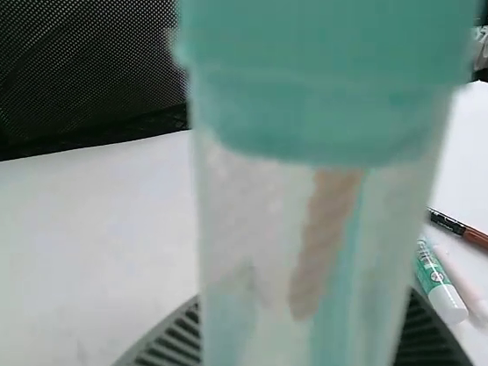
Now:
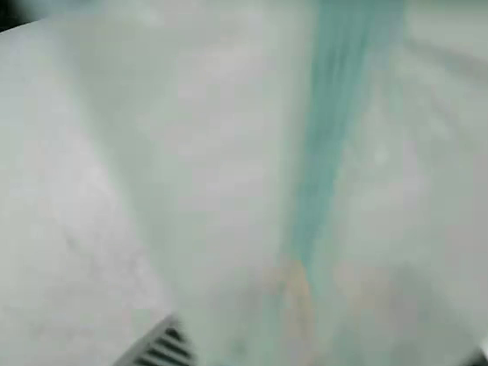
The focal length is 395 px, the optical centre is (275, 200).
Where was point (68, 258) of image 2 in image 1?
out of view
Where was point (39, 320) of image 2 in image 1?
out of view
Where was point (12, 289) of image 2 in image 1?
out of view
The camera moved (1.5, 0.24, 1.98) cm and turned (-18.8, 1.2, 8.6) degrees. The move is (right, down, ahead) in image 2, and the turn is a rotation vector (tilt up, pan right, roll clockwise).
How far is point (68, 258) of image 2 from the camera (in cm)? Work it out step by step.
Same point in image 1: out of view, so can't triangulate
Depth ≈ 21.7 cm
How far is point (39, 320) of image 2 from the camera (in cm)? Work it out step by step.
Same point in image 1: out of view, so can't triangulate
Depth ≈ 19.9 cm
